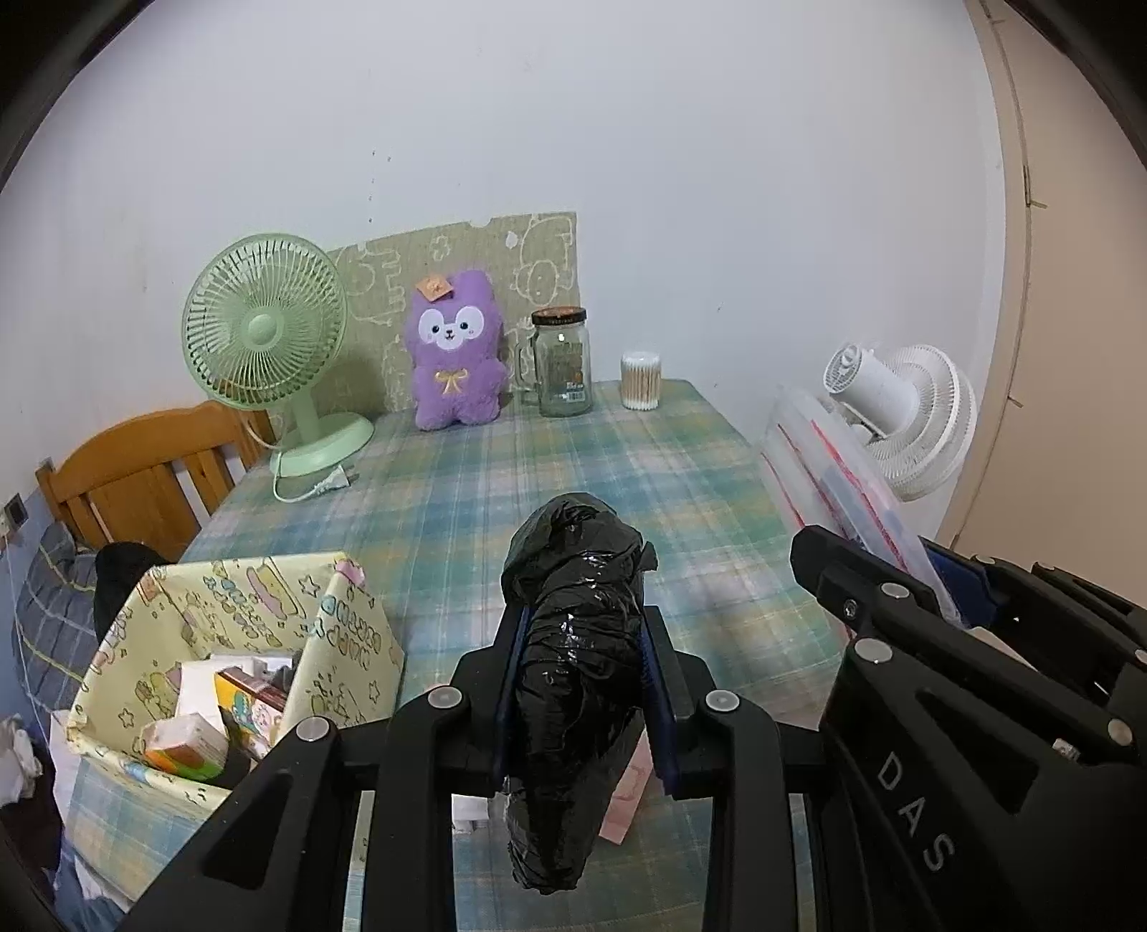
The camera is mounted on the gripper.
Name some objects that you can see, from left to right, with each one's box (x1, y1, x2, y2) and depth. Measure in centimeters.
1. green desk fan: [182, 234, 373, 477]; 36.5 cm
2. small cardboard box: [214, 667, 286, 759]; 16.8 cm
3. purple plush toy: [405, 270, 509, 430]; 53.8 cm
4. glass mason jar: [516, 307, 592, 417]; 53.9 cm
5. pink paper: [599, 731, 653, 845]; 18.2 cm
6. cotton swab container: [620, 351, 662, 411]; 58.3 cm
7. white fan: [823, 343, 977, 501]; 54.6 cm

